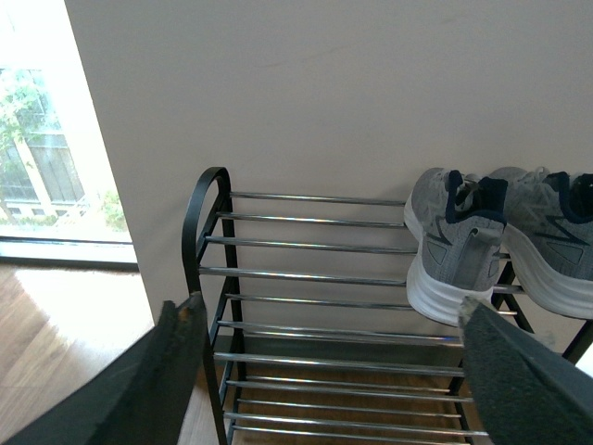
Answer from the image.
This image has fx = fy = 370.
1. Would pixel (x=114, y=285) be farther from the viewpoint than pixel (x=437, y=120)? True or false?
true
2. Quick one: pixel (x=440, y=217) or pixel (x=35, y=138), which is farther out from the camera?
pixel (x=35, y=138)
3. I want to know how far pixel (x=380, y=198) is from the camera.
22.4 inches
